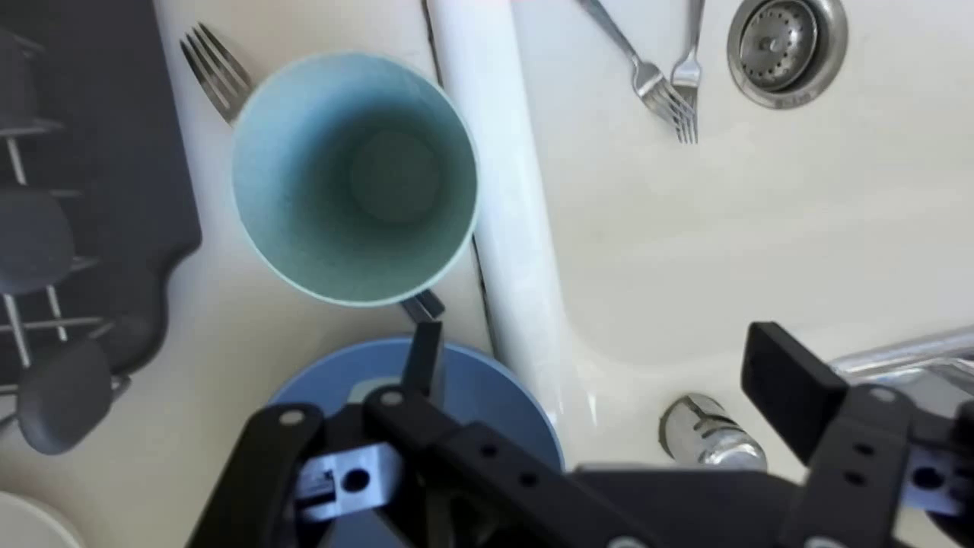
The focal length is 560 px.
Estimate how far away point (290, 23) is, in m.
0.30
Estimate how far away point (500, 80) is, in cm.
30.0
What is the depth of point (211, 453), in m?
0.35
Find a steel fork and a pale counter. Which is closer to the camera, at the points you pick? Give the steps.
Steel fork: pixel (231, 98), depth ≈ 29.6 cm
Pale counter: pixel (218, 364), depth ≈ 33.5 cm
Compare the depths: 29.6 < 33.5
Closer: steel fork
